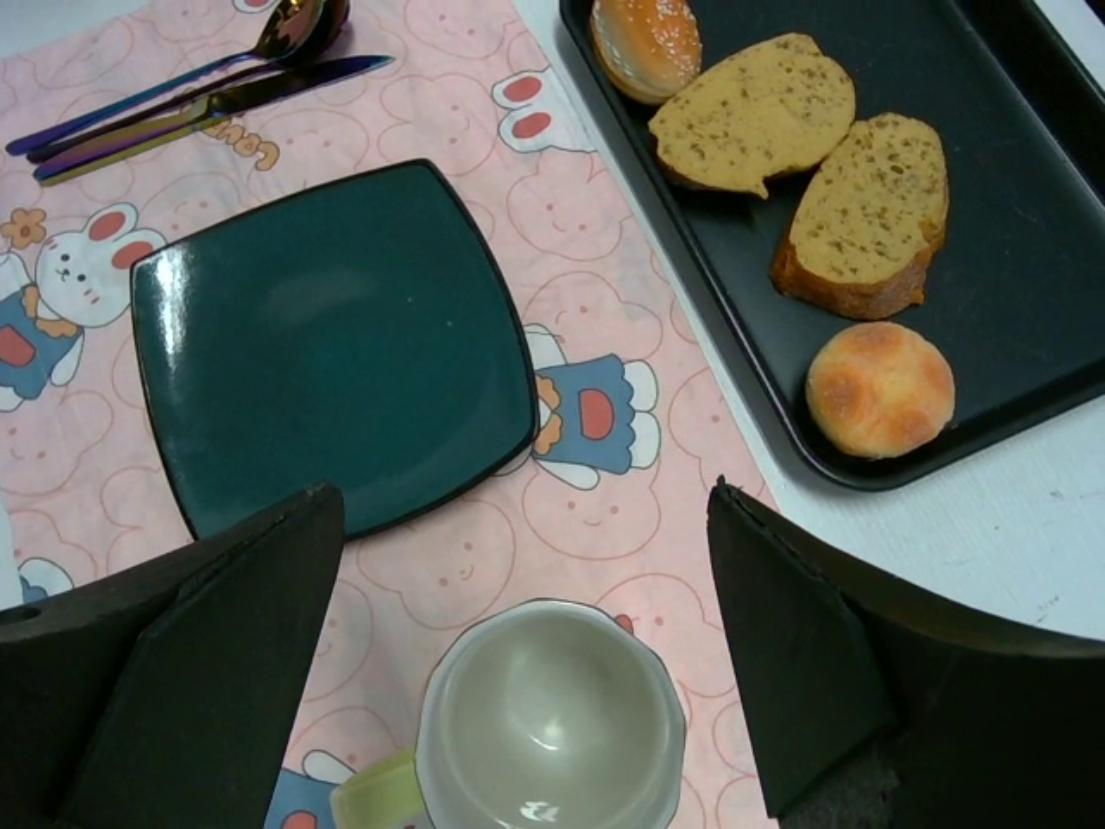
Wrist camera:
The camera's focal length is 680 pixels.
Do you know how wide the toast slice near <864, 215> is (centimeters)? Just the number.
7.5
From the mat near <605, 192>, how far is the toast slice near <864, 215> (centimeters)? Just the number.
13.5
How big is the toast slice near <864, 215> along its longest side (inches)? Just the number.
4.4
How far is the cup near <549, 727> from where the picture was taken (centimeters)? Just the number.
29.5
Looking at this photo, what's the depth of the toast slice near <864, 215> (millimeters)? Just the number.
343
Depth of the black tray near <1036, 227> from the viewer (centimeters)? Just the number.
36.1
